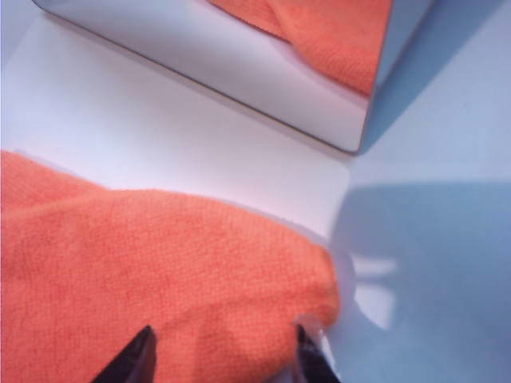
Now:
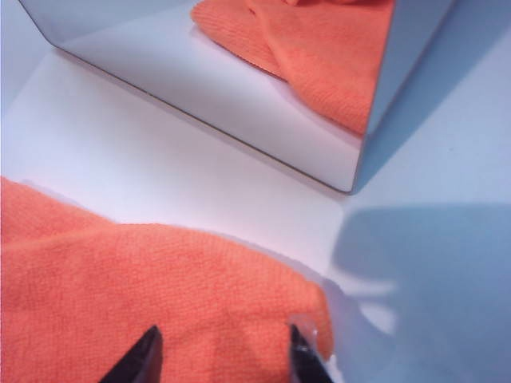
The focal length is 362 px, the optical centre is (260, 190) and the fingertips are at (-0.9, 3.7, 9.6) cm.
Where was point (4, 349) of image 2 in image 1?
[2, 318]
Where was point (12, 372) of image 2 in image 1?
[10, 341]
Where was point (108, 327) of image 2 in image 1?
[106, 295]
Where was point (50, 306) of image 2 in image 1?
[46, 276]
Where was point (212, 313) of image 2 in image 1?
[213, 278]
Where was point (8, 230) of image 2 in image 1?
[2, 198]
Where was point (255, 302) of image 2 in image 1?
[257, 265]
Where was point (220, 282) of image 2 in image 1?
[220, 246]
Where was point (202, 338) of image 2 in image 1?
[203, 304]
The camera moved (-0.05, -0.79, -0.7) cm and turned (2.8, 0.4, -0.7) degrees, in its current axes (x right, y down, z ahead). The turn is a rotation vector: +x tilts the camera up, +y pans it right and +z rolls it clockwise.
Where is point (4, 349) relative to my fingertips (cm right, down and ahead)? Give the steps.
In image 1: (2, 318)
Lens distortion: small, but the shift is too small to rely on once the turn is undone
Depth ≈ 15.1 cm
Right of the camera = (x − centre x) × depth ÷ focal length = (4 − 260) × 15.1 ÷ 362 = -10.7 cm
Down from the camera = (y − centre y) × depth ÷ focal length = (349 − 190) × 15.1 ÷ 362 = 6.6 cm
Offset = (right, down, depth) − fingertips = (-10.7, 6.6, 15.1) − (-0.9, 3.7, 9.6) = (-9.8, 2.9, 5.5) cm
Between the fingers? no
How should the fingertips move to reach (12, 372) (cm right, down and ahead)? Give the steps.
In image 1: (10, 341)
Lens distortion: small
Corrected for the turn = (10, 341) rotated by (-2.8, -0.4, 0.7) degrees = (-1, 360)
Disparity in x = -1 − 12 = -13 px
Pixels from centre = -1 − 260 = -261 px
Depth = (focal length × move right − pixels from centre × move ahead) ÷ disparity = (362 × (-0.05) − (-261) × (-0.7)) ÷ (-13) = (-18.1 − 182.7) ÷ (-13) = -200.8 ÷ (-13) = 15.4 cm
Right of the camera = (x − centre x) × depth ÷ focal length = (12 − 260) × 15.4 ÷ 362 = -10.6 cm
Down from the camera = (y − centre y) × depth ÷ focal length = (372 − 190) × 15.4 ÷ 362 = 7.7 cm
Offset = (right, down, depth) − fingertips = (-10.6, 7.7, 15.4) − (-0.9, 3.7, 9.6) = (-9.7, 4.0, 5.8) cm
Between the fingers? no
